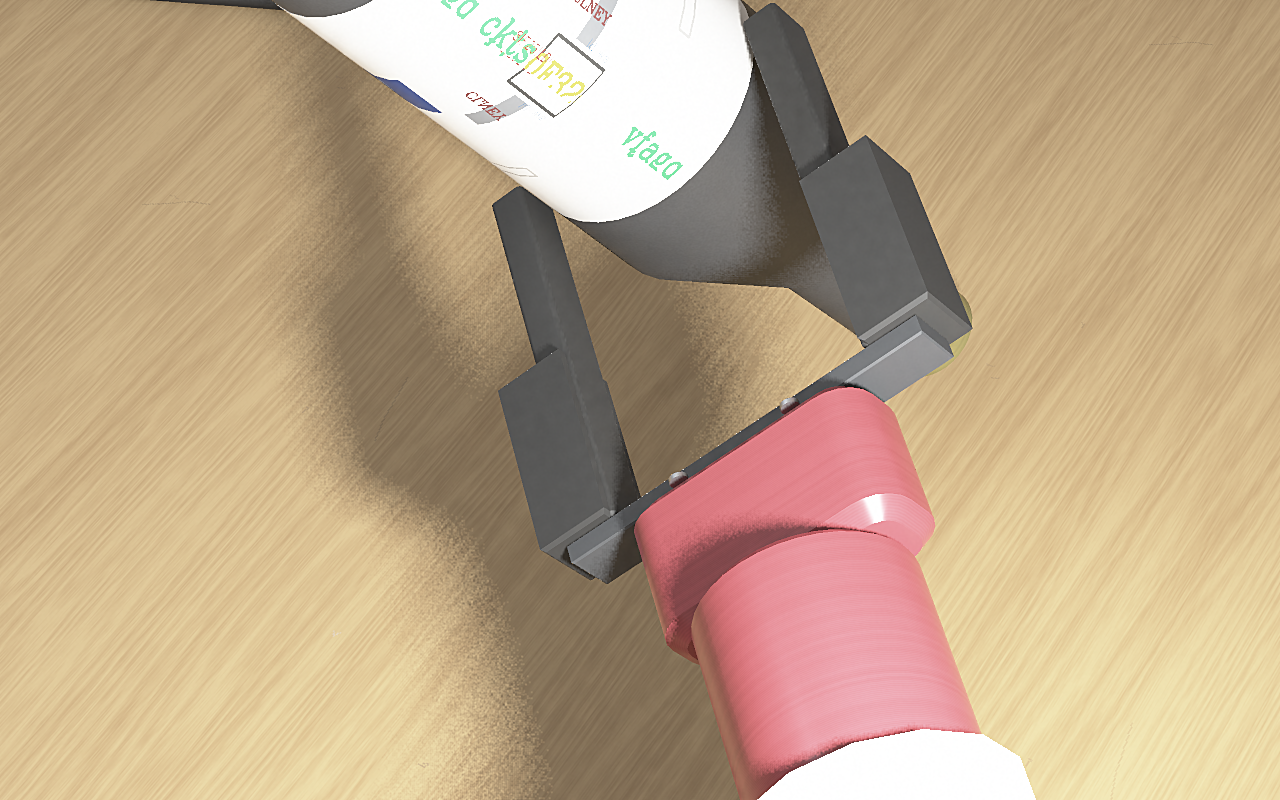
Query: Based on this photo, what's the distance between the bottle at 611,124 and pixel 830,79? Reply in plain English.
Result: That's roughly 264 mm.
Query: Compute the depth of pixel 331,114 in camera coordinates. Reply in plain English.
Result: 1002 mm, roughly.
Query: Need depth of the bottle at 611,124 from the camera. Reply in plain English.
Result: I'd estimate 767 mm.
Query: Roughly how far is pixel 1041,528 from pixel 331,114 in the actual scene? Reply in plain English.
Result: ~280 mm
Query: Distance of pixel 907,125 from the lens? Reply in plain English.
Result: 1005 mm.
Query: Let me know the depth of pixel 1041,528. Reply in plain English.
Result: Its depth is about 893 mm.
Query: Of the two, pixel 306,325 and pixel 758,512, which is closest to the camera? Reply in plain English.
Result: Pixel 758,512 is in front.
